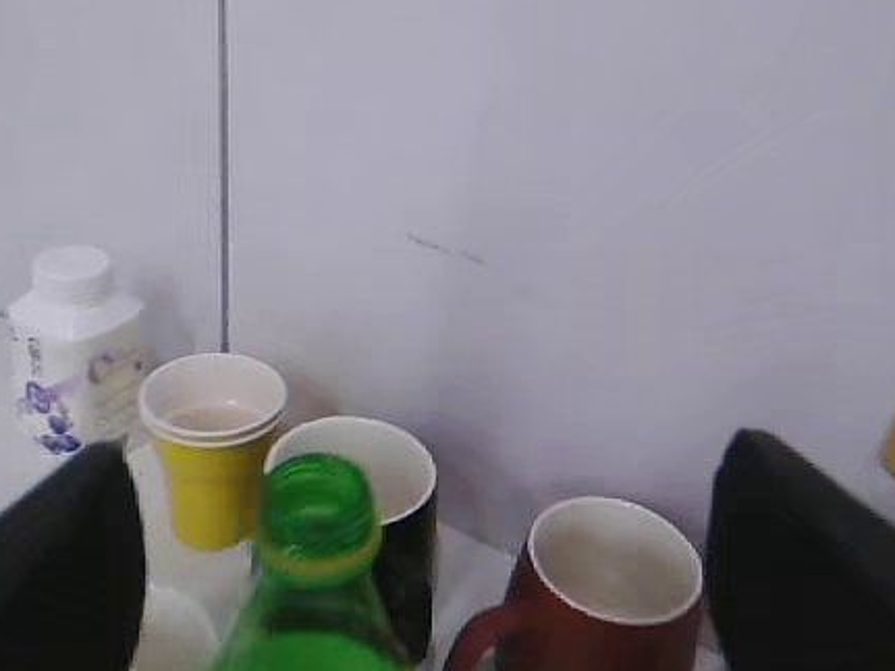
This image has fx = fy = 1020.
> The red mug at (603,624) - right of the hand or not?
Yes.
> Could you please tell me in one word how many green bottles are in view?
One.
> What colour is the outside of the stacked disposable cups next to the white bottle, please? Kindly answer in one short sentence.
The outside of the stacked cups is yellow.
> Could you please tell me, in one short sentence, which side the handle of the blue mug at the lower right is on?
The mug at the lower right is dark red rather than blue, and its handle is on the left.
